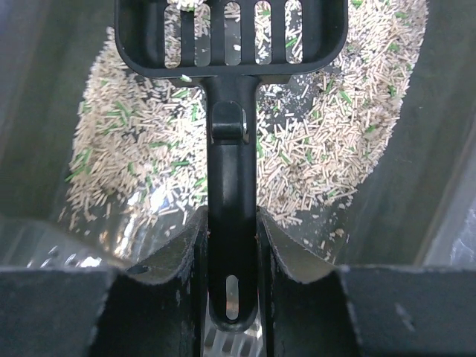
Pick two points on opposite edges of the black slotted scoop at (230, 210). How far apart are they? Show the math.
Physical span ≈ 11.6 cm
Edges: (230, 65), (230, 330)
Apparent span = 330 - 65 = 265 px
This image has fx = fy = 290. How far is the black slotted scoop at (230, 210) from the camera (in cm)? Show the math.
Depth = focal length * physical span / apparent span = 290 * 11.6 / 265 = 12.7 cm
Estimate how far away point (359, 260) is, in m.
0.226
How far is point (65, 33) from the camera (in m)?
0.167
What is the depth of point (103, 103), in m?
0.207
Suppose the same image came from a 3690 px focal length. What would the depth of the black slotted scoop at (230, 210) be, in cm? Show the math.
Depth = focal length * physical span / apparent span = 3690 * 11.6 / 265 = 161.5 cm
